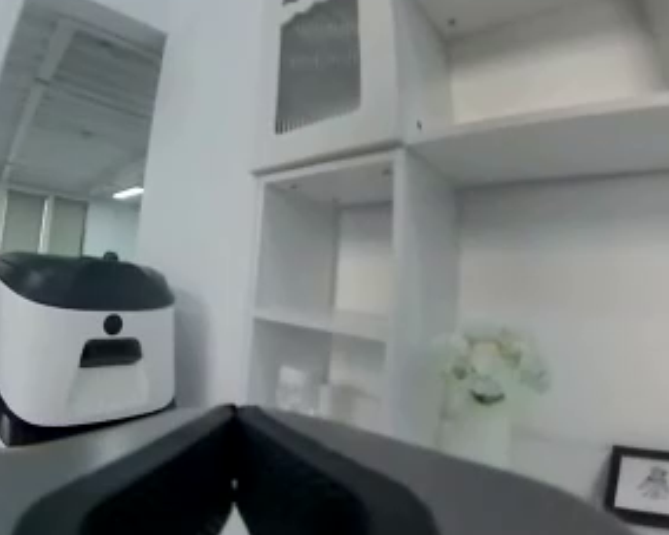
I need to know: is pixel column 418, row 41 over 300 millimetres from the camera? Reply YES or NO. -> YES
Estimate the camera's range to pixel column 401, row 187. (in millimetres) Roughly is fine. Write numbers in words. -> four hundred sixty-six millimetres
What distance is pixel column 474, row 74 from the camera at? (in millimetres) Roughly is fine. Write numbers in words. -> six hundred thirty-nine millimetres
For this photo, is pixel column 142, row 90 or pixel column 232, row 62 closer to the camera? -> pixel column 232, row 62
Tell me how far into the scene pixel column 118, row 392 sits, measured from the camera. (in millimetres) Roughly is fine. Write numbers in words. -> seven hundred seventy-seven millimetres
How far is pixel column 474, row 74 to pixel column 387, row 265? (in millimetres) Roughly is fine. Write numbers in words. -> four hundred eighteen millimetres
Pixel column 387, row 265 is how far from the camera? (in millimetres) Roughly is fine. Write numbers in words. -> seven hundred forty-seven millimetres
